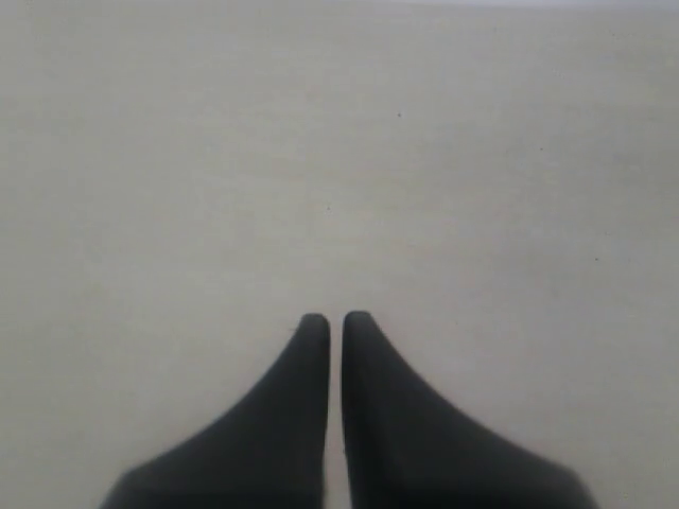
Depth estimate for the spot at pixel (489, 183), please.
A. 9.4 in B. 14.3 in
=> B
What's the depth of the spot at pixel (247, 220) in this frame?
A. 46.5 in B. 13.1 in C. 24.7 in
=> B
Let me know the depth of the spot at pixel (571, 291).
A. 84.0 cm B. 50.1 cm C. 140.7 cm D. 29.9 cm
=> D
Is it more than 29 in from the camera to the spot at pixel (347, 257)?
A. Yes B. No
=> B
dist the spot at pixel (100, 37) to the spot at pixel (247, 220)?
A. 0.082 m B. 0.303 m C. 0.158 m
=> B
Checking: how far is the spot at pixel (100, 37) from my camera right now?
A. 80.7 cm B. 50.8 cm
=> B
